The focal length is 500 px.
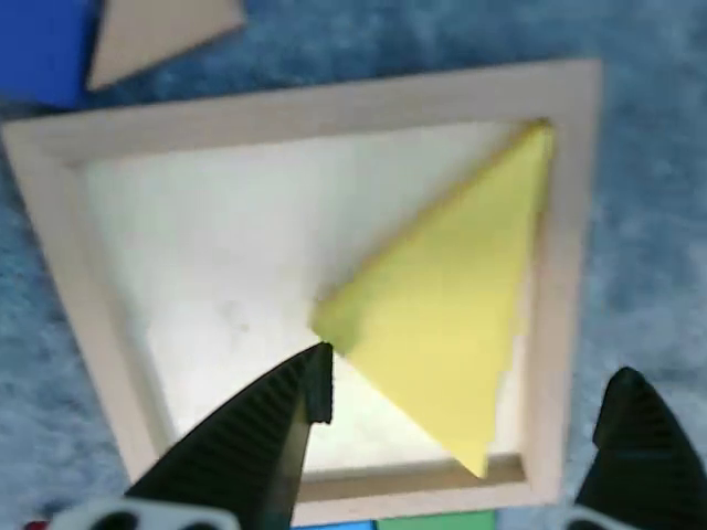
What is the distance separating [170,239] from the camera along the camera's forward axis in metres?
0.118

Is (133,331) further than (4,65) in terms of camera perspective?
Yes

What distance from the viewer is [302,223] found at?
0.385ft

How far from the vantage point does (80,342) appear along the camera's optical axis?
122 millimetres

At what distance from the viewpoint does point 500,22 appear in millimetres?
103

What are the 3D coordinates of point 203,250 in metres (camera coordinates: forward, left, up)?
(0.119, 0.039, 0.004)

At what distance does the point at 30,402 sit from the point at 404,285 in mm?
110

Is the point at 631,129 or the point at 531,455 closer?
the point at 631,129

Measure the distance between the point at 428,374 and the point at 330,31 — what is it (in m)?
0.083

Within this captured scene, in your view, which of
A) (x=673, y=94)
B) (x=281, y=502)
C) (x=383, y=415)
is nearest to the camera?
(x=281, y=502)

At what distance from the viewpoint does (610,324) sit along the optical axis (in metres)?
0.133

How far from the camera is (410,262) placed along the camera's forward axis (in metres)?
0.115

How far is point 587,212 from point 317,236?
0.062m

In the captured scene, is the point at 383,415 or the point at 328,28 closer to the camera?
the point at 328,28

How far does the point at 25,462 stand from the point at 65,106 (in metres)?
0.108

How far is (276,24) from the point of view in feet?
0.335

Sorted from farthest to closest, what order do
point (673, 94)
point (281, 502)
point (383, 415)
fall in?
1. point (383, 415)
2. point (673, 94)
3. point (281, 502)

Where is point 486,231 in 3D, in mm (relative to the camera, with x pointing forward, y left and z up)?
(112, -27, 8)

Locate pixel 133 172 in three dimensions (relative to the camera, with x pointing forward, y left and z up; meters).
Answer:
(0.111, 0.052, 0.021)

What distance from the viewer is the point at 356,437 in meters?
0.141

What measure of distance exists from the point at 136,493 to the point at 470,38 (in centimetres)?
10.3

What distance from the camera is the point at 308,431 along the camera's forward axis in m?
0.107

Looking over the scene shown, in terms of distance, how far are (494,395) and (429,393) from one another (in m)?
0.017
